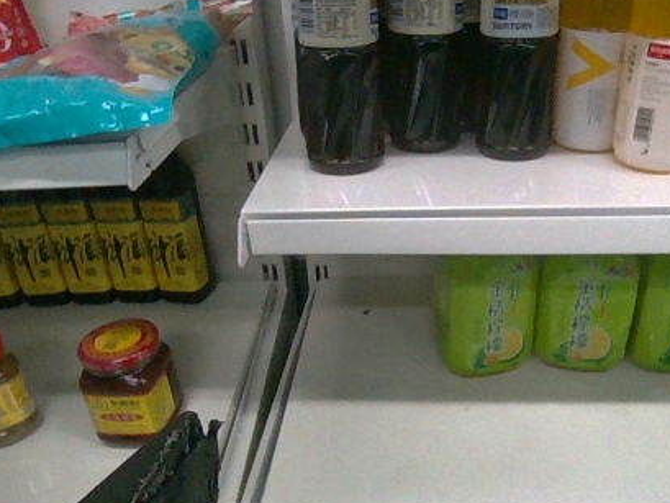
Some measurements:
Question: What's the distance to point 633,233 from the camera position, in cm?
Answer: approx. 46 centimetres

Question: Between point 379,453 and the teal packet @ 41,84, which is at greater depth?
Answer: point 379,453

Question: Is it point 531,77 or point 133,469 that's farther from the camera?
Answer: point 531,77

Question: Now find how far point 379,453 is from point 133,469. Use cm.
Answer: approx. 58 centimetres

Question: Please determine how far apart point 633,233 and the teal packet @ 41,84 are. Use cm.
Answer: approx. 42 centimetres

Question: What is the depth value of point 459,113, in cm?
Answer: approx. 58 centimetres

